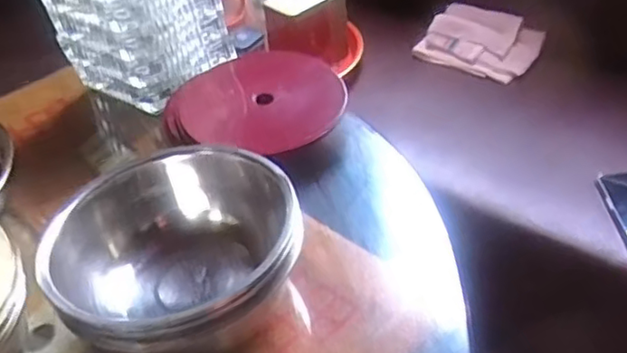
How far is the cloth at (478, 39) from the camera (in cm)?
123.6
